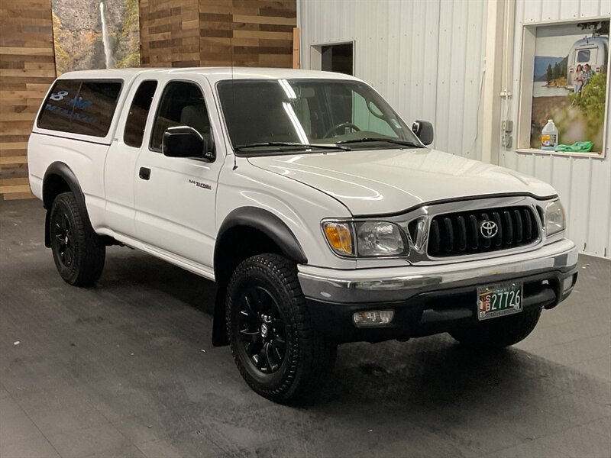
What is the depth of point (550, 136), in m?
8.05
